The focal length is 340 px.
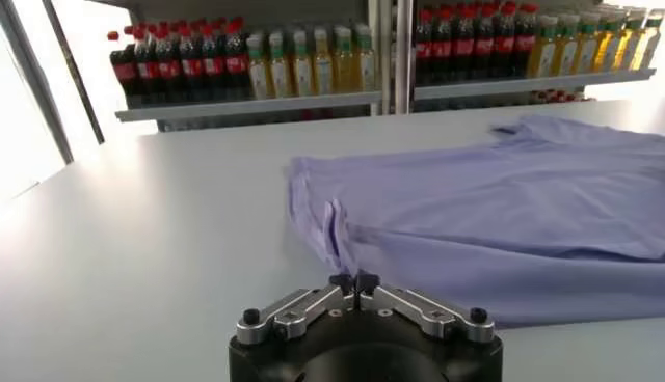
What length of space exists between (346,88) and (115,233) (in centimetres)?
94.6

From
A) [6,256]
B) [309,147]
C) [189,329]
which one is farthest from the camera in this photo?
[309,147]

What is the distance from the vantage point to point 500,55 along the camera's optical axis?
1.16 m

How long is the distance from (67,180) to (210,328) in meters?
0.40

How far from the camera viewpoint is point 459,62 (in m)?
1.16

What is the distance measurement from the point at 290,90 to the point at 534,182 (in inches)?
35.74

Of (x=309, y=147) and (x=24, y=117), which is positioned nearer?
(x=309, y=147)

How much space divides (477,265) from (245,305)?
190 millimetres

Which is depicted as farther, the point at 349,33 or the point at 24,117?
the point at 24,117

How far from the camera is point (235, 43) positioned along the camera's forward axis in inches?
42.60

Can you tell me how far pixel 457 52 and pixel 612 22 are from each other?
1.718 ft

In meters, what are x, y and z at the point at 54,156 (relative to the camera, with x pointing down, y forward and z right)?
(-0.224, 1.890, -1.547)

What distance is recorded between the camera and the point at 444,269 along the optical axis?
0.926 ft

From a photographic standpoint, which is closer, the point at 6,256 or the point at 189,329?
the point at 189,329

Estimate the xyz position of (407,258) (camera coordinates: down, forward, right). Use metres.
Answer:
(0.053, 0.292, 0.064)

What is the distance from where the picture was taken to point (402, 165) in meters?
0.47

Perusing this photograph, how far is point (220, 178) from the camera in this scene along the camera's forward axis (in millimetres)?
476

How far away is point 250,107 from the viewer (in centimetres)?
115.0

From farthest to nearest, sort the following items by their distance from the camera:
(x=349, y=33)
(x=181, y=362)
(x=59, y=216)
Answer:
1. (x=349, y=33)
2. (x=59, y=216)
3. (x=181, y=362)

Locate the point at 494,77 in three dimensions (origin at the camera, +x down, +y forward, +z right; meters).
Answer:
(-0.418, 1.197, 0.568)

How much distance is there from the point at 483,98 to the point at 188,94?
1.16 meters

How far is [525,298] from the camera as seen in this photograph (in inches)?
10.46

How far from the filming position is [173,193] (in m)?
0.44
